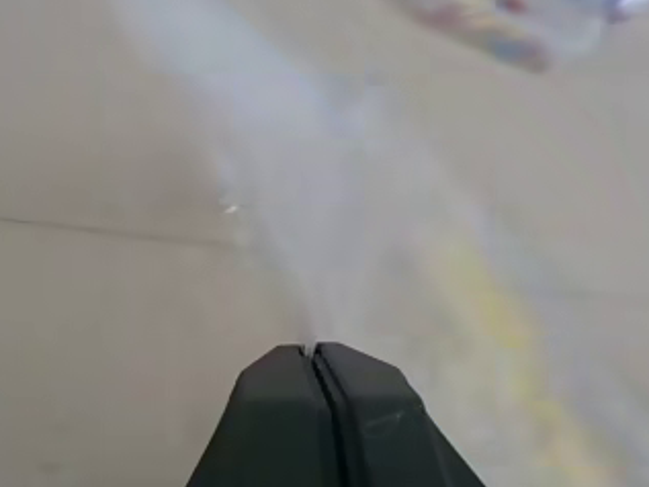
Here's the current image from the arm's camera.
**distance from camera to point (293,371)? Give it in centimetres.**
8.4 cm.

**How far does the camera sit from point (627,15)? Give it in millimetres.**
510 mm.

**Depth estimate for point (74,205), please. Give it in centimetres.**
19.8 cm.

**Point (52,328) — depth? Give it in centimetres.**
17.1 cm.

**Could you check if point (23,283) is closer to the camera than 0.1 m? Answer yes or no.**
No.

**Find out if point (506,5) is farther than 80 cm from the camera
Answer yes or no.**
No.

